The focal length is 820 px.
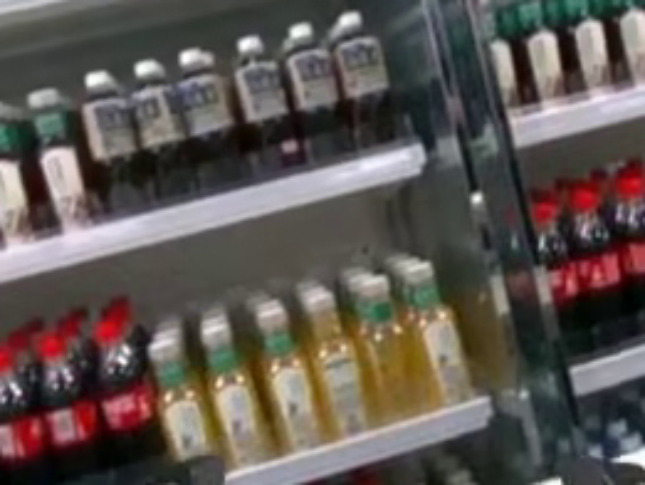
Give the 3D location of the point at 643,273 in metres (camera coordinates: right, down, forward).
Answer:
(0.462, 0.045, 1.156)

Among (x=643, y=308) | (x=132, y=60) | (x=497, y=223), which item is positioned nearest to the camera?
(x=497, y=223)

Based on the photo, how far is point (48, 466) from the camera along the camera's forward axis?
1.046 metres

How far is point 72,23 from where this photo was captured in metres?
1.201

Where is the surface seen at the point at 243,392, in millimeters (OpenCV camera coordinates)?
(-104, 198, 1074)

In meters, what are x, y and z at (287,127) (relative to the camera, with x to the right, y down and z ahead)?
(-0.046, -0.156, 1.122)

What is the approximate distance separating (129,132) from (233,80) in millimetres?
157

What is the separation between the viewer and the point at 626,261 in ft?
3.798

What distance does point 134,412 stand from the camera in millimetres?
1056

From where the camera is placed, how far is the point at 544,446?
101.6 centimetres

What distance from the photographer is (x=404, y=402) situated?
1.111 m

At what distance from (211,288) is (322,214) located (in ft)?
0.742

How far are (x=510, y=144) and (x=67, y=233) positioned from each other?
0.567m

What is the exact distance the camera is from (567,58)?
117.8 cm

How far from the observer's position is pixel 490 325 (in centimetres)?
104.1

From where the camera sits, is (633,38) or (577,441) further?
(633,38)

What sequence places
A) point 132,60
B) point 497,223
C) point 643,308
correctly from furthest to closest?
point 132,60
point 643,308
point 497,223

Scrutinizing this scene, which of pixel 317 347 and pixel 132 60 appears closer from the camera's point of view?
pixel 317 347

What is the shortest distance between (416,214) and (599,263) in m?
0.272

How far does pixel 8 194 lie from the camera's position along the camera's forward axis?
1.057m

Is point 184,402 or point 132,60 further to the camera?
point 132,60

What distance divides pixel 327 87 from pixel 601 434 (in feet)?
2.264

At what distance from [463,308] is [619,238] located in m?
0.255
